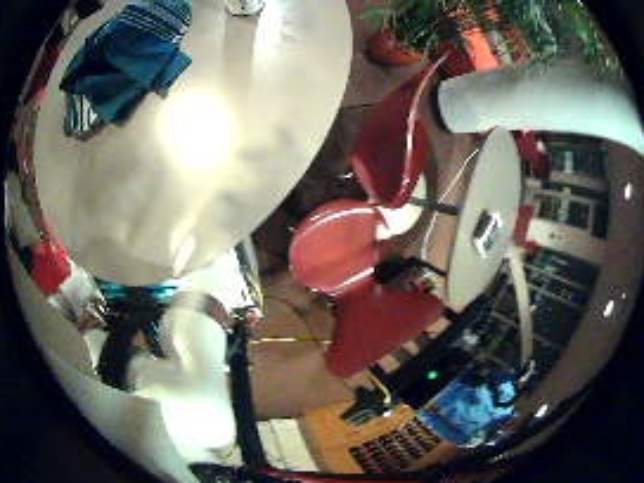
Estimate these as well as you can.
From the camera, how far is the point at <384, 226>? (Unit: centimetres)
Around 82.6 cm.
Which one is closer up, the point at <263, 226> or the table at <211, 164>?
That would be the table at <211, 164>.
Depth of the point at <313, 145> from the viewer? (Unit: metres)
Approximately 0.259 m.
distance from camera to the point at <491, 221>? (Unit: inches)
The depth is 19.7 in.
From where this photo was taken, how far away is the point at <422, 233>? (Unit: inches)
I'd say 69.4 in.
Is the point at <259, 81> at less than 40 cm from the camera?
Yep
